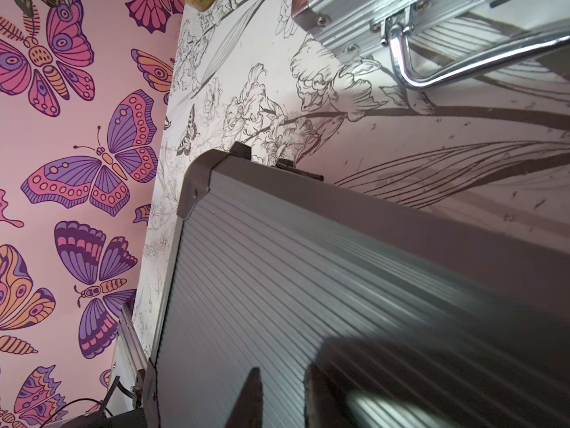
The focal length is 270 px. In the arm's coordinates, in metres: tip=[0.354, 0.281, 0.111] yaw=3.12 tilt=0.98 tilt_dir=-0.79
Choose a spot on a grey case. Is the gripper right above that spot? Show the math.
Grey case: at (493, 351)
Going straight down, the gripper lands at: (297, 379)
Offset right in the picture: about 0.060 m
Offset up in the picture: about 0.019 m
Picture right, in the arm's axes = (cos(yaw), sin(yaw)) = (cos(3.12), sin(3.12)) = (-1.000, 0.022)
Picture up, in the arm's axes = (-sin(yaw), cos(yaw)) = (-0.022, -1.000)
Move = offset right * picture right + offset up * picture up = 0.060 * (-1.000, 0.022) + 0.019 * (-0.022, -1.000) = (-0.060, -0.018) m
Goal = tip + move = (0.354, 0.281) + (-0.060, -0.018) = (0.294, 0.263) m
Length of the move = sqrt((-0.060)^2 + (-0.018)^2) = 0.063 m
Lined up (within 0.02 m)? 0.063 >= 0.02, so no
